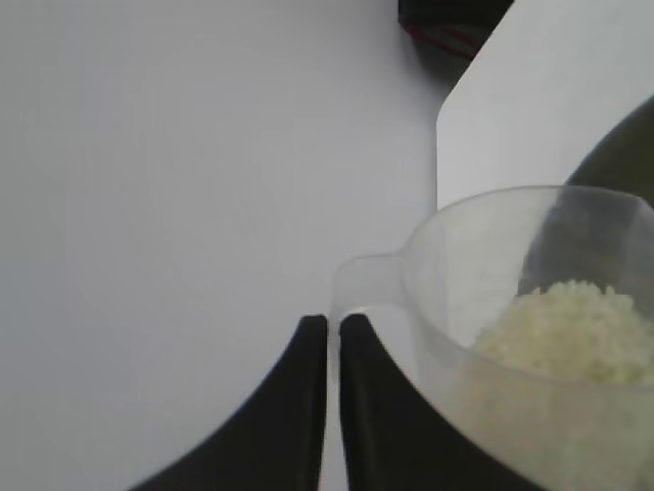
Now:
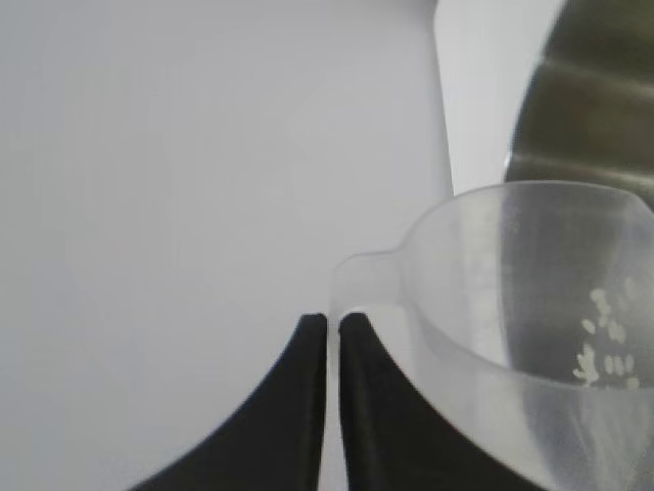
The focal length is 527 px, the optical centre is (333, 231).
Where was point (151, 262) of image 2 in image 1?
[147, 318]
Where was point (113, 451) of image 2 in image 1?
out of view
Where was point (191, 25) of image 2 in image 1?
[212, 93]
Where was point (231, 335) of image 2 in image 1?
[217, 401]
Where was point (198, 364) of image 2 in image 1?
[181, 428]
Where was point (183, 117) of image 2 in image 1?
[194, 178]
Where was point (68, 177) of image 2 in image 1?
[77, 224]
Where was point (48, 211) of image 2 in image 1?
[52, 255]
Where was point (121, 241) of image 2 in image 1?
[119, 294]
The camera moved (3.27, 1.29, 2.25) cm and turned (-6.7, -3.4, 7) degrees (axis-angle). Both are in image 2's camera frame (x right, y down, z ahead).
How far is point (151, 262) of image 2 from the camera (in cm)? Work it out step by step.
Match in image 1: (147, 318)
Lens distortion: small
Corrected for the turn = (147, 318) rotated by (6.7, 3.4, -7) degrees = (192, 274)
Parallax in x = 192 - 151 = 41 px
Pixels from centre = 192 - 333 = -141 px
Depth = (focal length · move right - pixels from centre · move ahead) / parallax = (527 · 3.27 - (-141) · 2.25) / 41 = (1723.29 - (-317.25)) / 41 = 2040.54 / 41 = 49.8 cm
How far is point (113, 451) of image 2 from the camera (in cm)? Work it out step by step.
Match in image 1: out of view, so can't triangulate
Depth ≈ 41.4 cm
